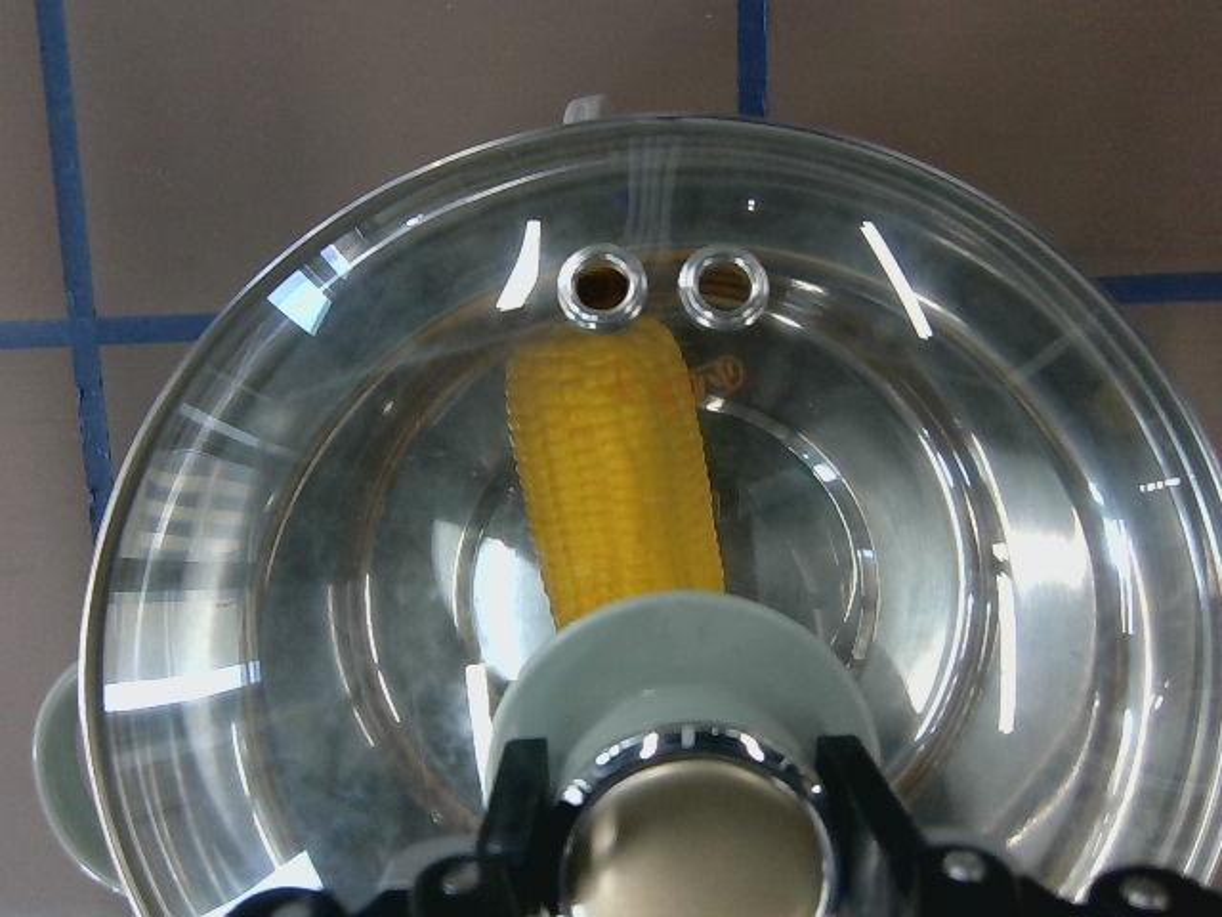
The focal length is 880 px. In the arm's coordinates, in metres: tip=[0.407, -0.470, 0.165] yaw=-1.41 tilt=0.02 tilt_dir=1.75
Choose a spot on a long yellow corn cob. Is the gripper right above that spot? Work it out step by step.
Long yellow corn cob: at (608, 447)
Going straight down, the gripper lands at: (682, 784)
Offset right in the image ≈ -0.015 m
Offset up in the image ≈ 0.055 m
Image right, in the arm's axes = (cos(yaw), sin(yaw)) = (cos(-1.41), sin(-1.41)) = (0.160, -0.987)
Image up, in the arm's axes = (-sin(yaw), cos(yaw)) = (0.987, 0.160)
Move = offset right * image right + offset up * image up = -0.015 * (0.160, -0.987) + 0.055 * (0.987, 0.160) = (0.052, 0.024) m
Goal = tip + move = (0.407, -0.470) + (0.052, 0.024) = (0.459, -0.446) m
Distance to move = sqrt(0.052^2 + 0.024^2) = 0.057 m
Lined up (within 0.02 m)? 0.057 >= 0.02, so no
